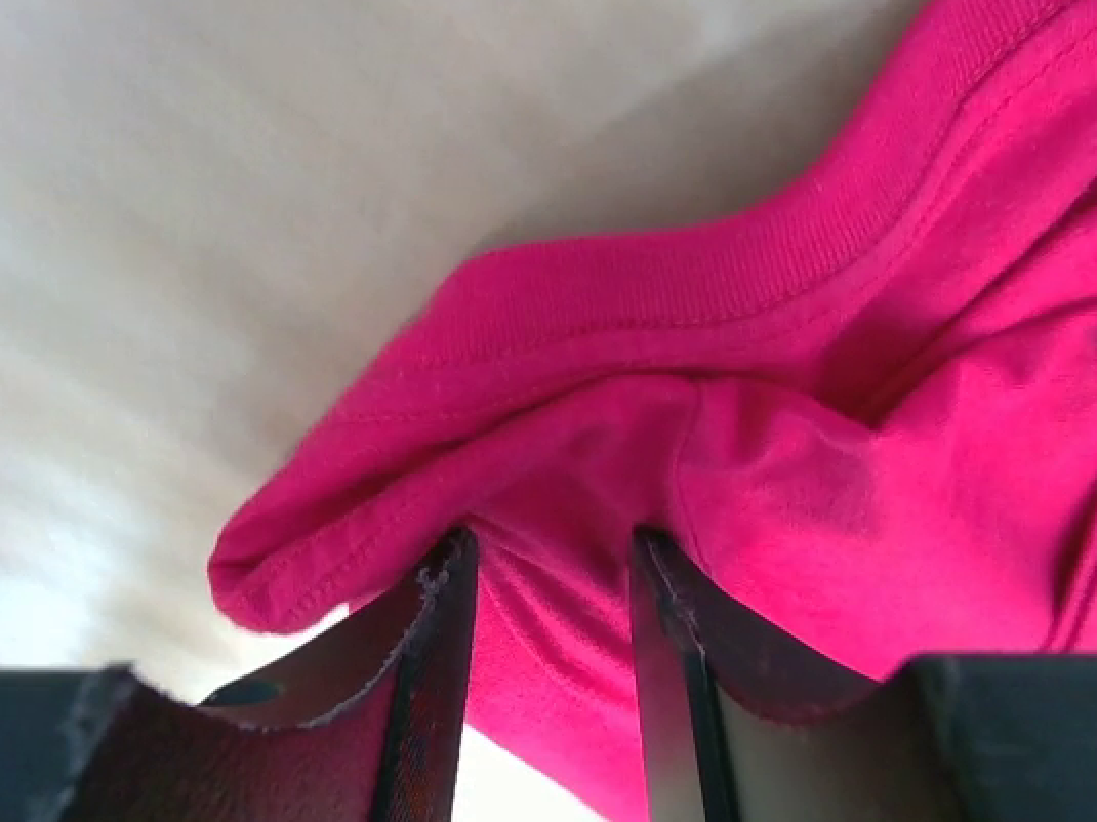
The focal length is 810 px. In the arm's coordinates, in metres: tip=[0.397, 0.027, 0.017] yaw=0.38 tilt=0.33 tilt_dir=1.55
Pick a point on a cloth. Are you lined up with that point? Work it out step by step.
Cloth: pixel (913, 394)
Where the gripper would land: (558, 543)
Error right in the image ≈ 0.059 m
Error up in the image ≈ 0.030 m
Image right, in the arm's axes = (cos(yaw), sin(yaw)) = (cos(0.38), sin(0.38)) = (0.929, 0.371)
Image up, in the arm's axes = (-sin(yaw), cos(yaw)) = (-0.371, 0.929)
Move = error right × image right + error up × image up = 0.059 × (0.929, 0.371) + 0.030 × (-0.371, 0.929) = (0.044, 0.050) m
Target = tip + move = (0.397, 0.027) + (0.044, 0.050) = (0.441, 0.077) m
Distance to move = √(0.044² + 0.050²) = 0.067 m
Lined up (within 0.02 m)? 0.067 ≥ 0.02, so no
